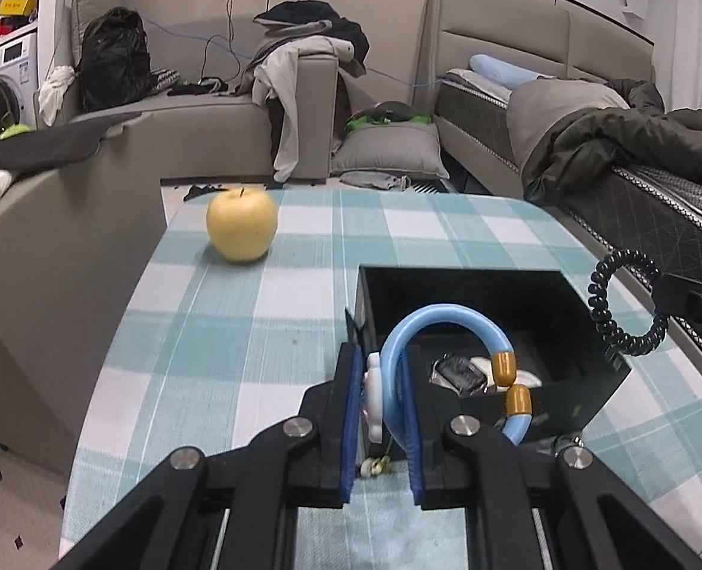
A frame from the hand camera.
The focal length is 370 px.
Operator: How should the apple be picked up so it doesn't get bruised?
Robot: Gently, around its sides
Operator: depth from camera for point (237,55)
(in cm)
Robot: 145.1 cm.
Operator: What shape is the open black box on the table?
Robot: It is rectangular, with an open top.
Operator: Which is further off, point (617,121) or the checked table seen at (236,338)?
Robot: Point (617,121).
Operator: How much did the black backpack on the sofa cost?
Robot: I can't tell its price from a photo.
